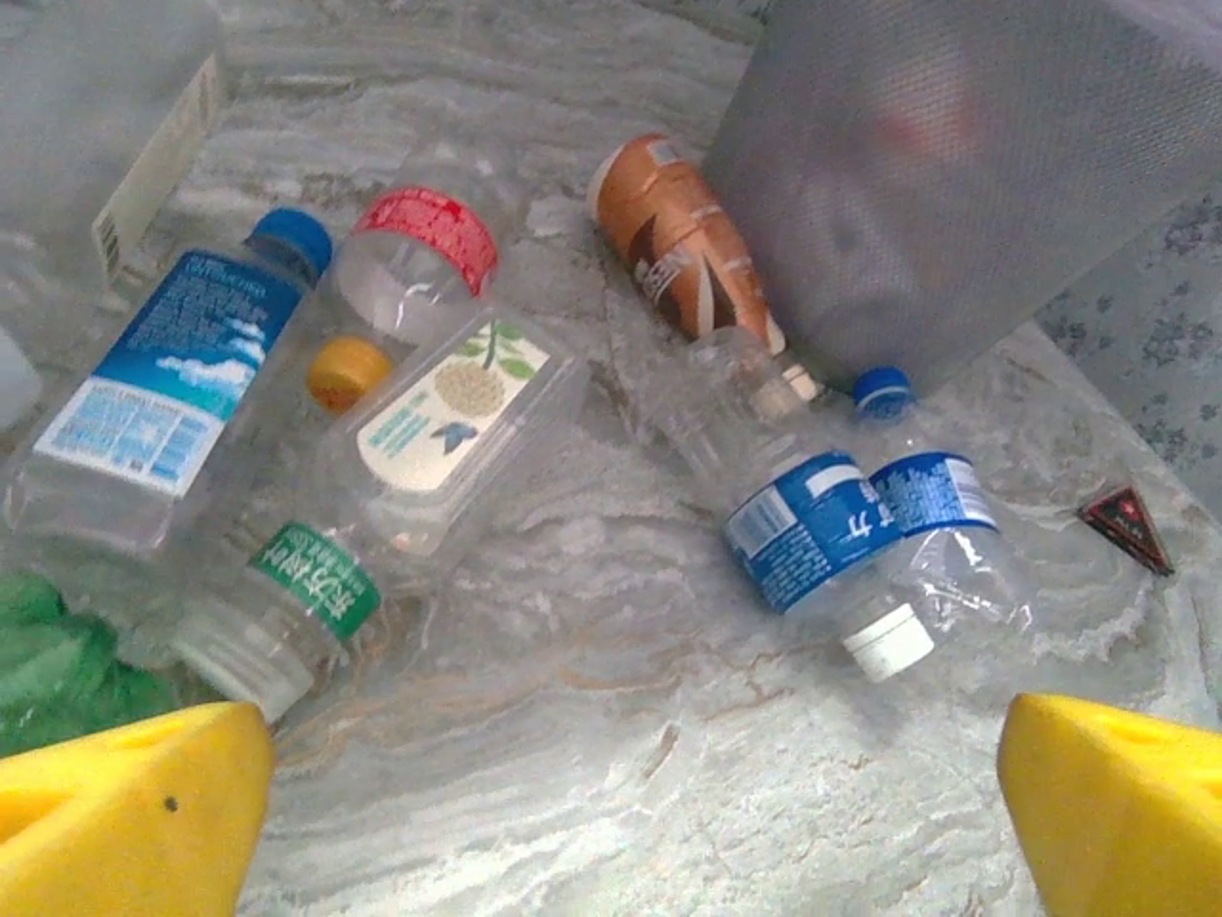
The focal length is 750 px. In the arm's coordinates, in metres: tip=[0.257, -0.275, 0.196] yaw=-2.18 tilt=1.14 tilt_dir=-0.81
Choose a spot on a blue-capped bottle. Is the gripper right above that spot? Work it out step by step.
Blue-capped bottle: pixel (163, 392)
Spot straight below the gripper: (402, 908)
Error right in the picture ≈ -0.102 m
Error up in the picture ≈ 0.124 m
Picture right, in the arm's axes = (cos(yaw), sin(yaw)) = (cos(-2.18), sin(-2.18)) = (-0.572, -0.820)
Picture up, in the arm's axes = (-sin(yaw), cos(yaw)) = (0.820, -0.572)
Move = error right × picture right + error up × picture up = -0.102 × (-0.572, -0.820) + 0.124 × (0.820, -0.572) = (0.160, 0.013) m
Target = tip + move = (0.257, -0.275) + (0.160, 0.013) = (0.417, -0.262) m
Distance to move = √(0.160² + 0.013²) = 0.161 m
Lined up (within 0.02 m)? 0.161 ≥ 0.02, so no
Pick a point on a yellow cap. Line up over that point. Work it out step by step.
Yellow cap: pixel (348, 369)
Spot straight below the gripper: (402, 908)
Error right in the picture ≈ -0.055 m
Error up in the picture ≈ 0.161 m
Picture right, in the arm's axes = (cos(yaw), sin(yaw)) = (cos(-2.18), sin(-2.18)) = (-0.572, -0.820)
Picture up, in the arm's axes = (-sin(yaw), cos(yaw)) = (0.820, -0.572)
Move = error right × picture right + error up × picture up = -0.055 × (-0.572, -0.820) + 0.161 × (0.820, -0.572) = (0.163, -0.047) m
Target = tip + move = (0.257, -0.275) + (0.163, -0.047) = (0.420, -0.322) m
Distance to move = √(0.163² + (-0.047)²) = 0.170 m
Lined up already (within 0.02 m)? 0.170 ≥ 0.02, so no
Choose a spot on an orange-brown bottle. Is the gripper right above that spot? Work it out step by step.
Orange-brown bottle: pixel (688, 239)
Spot straight below the gripper: (402, 908)
Error right in the picture ≈ 0.083 m
Error up in the picture ≈ 0.291 m
Picture right, in the arm's axes = (cos(yaw), sin(yaw)) = (cos(-2.18), sin(-2.18)) = (-0.572, -0.820)
Picture up, in the arm's axes = (-sin(yaw), cos(yaw)) = (0.820, -0.572)
Move = error right × picture right + error up × picture up = 0.083 × (-0.572, -0.820) + 0.291 × (0.820, -0.572) = (0.191, -0.235) m
Target = tip + move = (0.257, -0.275) + (0.191, -0.235) = (0.448, -0.510) m
Distance to move = √(0.191² + (-0.235)²) = 0.303 m
Lined up (within 0.02 m)? 0.303 ≥ 0.02, so no
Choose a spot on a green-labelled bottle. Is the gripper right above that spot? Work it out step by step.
Green-labelled bottle: pixel (287, 593)
Spot straight below the gripper: (402, 908)
Error right in the picture ≈ -0.053 m
Error up in the picture ≈ 0.074 m
Picture right, in the arm's axes = (cos(yaw), sin(yaw)) = (cos(-2.18), sin(-2.18)) = (-0.572, -0.820)
Picture up, in the arm's axes = (-sin(yaw), cos(yaw)) = (0.820, -0.572)
Move = error right × picture right + error up × picture up = -0.053 × (-0.572, -0.820) + 0.074 × (0.820, -0.572) = (0.091, 0.001) m
Target = tip + move = (0.257, -0.275) + (0.091, 0.001) = (0.348, -0.274) m
Distance to move = √(0.091² + 0.001²) = 0.091 m
Lined up (within 0.02 m)? 0.091 ≥ 0.02, so no
